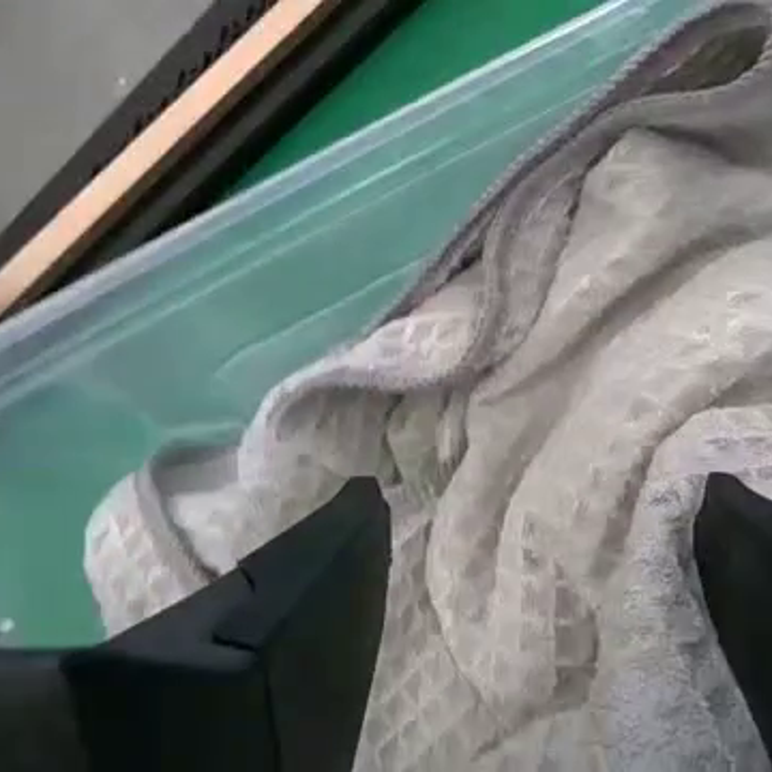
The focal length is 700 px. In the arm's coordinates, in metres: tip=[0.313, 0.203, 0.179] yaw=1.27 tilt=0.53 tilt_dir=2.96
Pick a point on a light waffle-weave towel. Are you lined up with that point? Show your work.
Light waffle-weave towel: at (685, 429)
Spot straight below the gripper: (538, 513)
Gap right in the picture ≈ 0.025 m
Gap up in the picture ≈ 0.014 m
Picture right, in the arm's axes = (cos(yaw), sin(yaw)) = (cos(1.27), sin(1.27)) = (0.296, 0.955)
Picture up, in the arm's axes = (-sin(yaw), cos(yaw)) = (-0.955, 0.296)
Move = gap right × picture right + gap up × picture up = 0.025 × (0.296, 0.955) + 0.014 × (-0.955, 0.296) = (-0.006, 0.028) m
Goal = tip + move = (0.313, 0.203) + (-0.006, 0.028) = (0.307, 0.231) m
Distance to move = √((-0.006)² + 0.028²) = 0.029 m
Lined up (within 0.02 m)? 0.029 ≥ 0.02, so no
